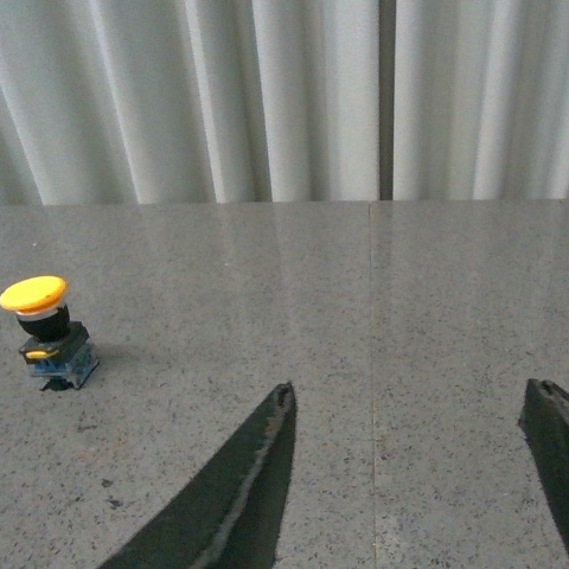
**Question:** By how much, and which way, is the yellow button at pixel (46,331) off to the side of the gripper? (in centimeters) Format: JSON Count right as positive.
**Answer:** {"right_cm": -21.4}

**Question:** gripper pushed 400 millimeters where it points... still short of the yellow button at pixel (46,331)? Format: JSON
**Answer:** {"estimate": false}

